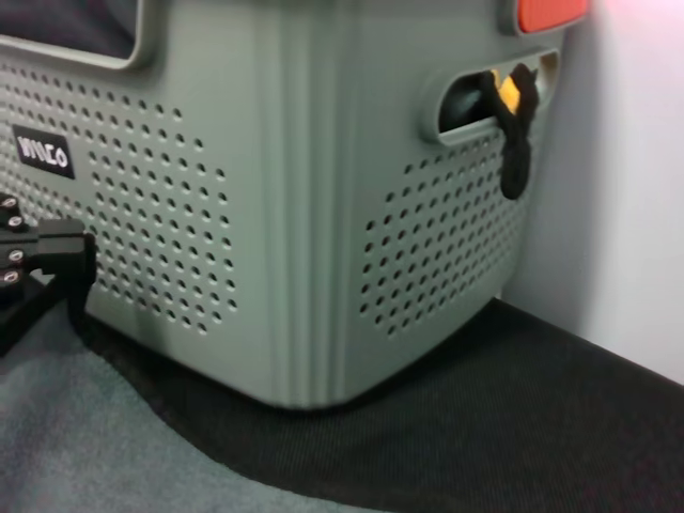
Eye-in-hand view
Tell me the distance from the viewpoint to the towel at [96, 438]. Measure in centimetres. Roughly is fine. Say it as you would aloud.
Twenty-nine centimetres.
How far off is the storage box at [289, 214] from whoever took this picture (centimetres)? Roughly is fine. Say it as you would aloud.
Twenty-five centimetres.
Point [246, 181] is less than 45 centimetres from camera, true? Answer yes or no.
Yes.
Can you tell if point [574, 292] is more than 20 centimetres away from the camera? Answer yes or no.
Yes.
Point [530, 423] — depth (centimetres)? Roughly is fine. Say it as you would aloud.
Thirty-one centimetres.
